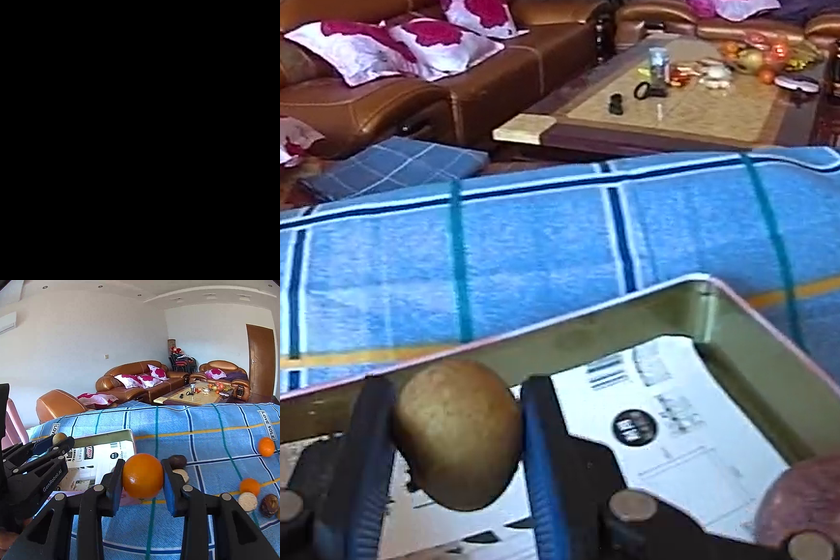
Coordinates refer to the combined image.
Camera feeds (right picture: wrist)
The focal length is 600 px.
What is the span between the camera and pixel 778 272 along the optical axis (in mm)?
276

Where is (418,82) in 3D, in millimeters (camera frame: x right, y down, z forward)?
(-466, -672, 1887)

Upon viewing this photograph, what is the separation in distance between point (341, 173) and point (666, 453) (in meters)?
1.223

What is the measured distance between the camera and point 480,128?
6.997 feet

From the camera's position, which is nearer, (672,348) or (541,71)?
(672,348)

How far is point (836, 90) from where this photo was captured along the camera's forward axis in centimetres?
273.6

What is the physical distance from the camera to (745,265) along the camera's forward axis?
0.278m

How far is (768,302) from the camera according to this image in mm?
273

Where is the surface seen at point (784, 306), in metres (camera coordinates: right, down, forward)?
(0.109, 0.013, 0.273)

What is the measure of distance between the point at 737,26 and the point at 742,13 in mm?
186

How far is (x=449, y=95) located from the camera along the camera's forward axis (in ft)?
6.561

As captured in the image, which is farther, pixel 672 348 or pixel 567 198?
pixel 567 198

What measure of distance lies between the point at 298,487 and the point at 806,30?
3.190 m

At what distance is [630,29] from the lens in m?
3.014

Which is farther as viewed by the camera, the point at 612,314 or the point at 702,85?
the point at 702,85

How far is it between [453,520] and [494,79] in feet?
7.090

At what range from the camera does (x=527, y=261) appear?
0.896 ft
